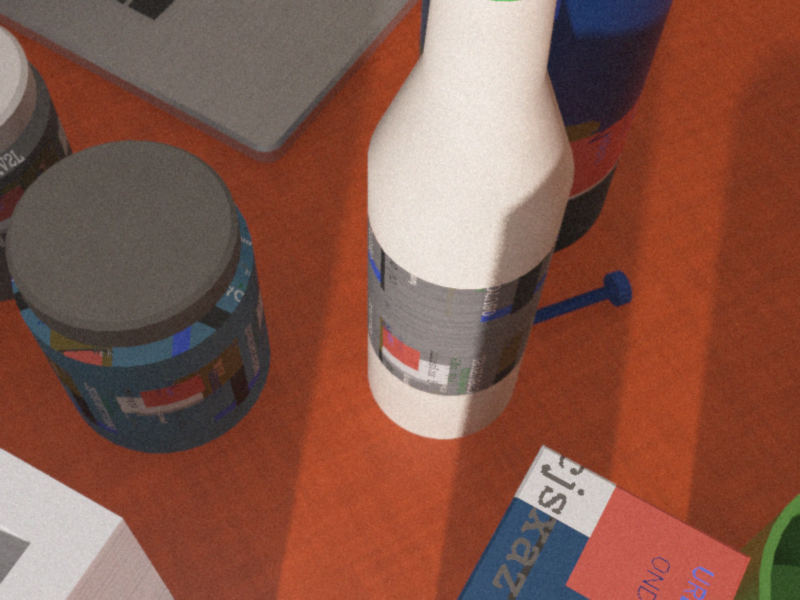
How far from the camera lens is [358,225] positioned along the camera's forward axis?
45.7 cm

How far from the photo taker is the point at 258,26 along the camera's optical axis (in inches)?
19.59

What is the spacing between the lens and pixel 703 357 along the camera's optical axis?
0.43 meters

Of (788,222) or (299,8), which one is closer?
(788,222)

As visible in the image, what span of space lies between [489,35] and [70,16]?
0.32 meters

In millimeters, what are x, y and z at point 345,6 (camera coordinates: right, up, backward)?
(-26, 142, -506)

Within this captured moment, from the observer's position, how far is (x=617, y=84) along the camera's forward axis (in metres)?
0.36

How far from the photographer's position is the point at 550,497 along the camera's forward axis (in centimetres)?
20.5

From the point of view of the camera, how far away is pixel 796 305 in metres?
0.44

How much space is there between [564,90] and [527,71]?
10.8cm

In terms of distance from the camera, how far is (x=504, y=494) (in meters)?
0.40

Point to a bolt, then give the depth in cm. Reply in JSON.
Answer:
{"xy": [609, 290], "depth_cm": 43.2}

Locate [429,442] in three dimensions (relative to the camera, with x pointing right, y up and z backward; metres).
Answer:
(0.011, -0.056, -0.407)

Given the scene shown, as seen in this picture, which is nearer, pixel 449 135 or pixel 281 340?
pixel 449 135

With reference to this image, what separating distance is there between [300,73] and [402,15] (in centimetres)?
6.6

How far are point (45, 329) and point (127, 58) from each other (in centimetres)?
19.5

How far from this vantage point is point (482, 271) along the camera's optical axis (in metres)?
0.30

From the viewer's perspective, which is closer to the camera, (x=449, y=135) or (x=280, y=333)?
(x=449, y=135)
